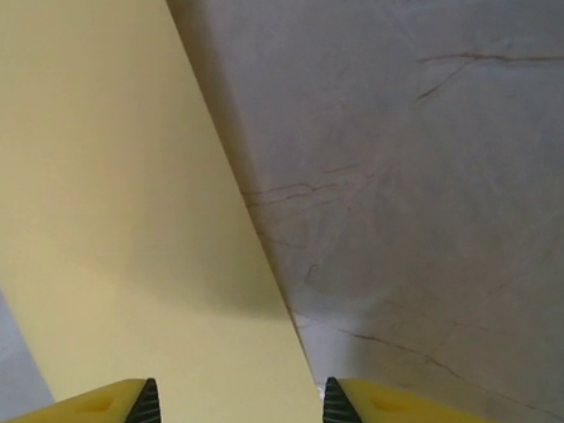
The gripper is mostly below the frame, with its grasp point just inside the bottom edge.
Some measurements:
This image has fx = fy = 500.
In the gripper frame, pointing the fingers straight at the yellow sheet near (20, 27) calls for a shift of 4.7cm left and 6.2cm up.
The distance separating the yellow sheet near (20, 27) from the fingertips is 8.9cm.
